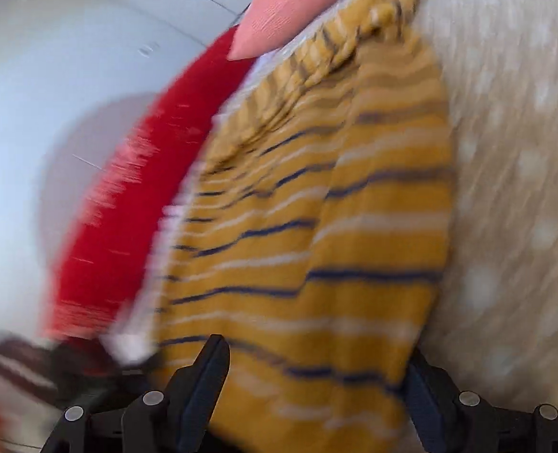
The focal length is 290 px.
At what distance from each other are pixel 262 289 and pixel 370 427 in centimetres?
10.8

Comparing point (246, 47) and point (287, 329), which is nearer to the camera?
point (287, 329)

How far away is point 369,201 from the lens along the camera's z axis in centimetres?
11.9

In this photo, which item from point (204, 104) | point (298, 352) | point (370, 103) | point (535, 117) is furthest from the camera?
point (204, 104)

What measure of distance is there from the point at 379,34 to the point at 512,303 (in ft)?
0.785

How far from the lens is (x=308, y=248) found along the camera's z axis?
0.159m

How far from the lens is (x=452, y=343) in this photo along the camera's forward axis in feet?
0.250

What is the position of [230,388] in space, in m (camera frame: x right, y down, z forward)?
(-0.032, 0.098, 0.159)

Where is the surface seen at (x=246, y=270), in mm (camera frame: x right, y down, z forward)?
(-23, 31, 206)

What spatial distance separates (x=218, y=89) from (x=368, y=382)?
0.913 meters

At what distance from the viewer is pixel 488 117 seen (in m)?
0.098

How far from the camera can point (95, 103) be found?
150.1 cm

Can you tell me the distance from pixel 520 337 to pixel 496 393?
1.8cm

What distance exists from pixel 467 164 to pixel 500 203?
0.025 metres

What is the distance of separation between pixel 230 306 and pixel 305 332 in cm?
9.0

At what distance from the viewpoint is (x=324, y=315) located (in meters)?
0.121

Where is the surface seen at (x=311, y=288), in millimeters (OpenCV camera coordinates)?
(14, 28, 129)

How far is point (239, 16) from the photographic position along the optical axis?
1.890m

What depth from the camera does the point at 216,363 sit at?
9.5 centimetres

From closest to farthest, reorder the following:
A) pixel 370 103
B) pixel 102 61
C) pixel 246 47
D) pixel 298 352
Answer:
pixel 298 352
pixel 370 103
pixel 246 47
pixel 102 61

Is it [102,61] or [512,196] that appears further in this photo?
[102,61]

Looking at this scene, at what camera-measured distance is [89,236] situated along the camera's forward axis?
0.601 m

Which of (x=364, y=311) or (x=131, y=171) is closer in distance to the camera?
(x=364, y=311)
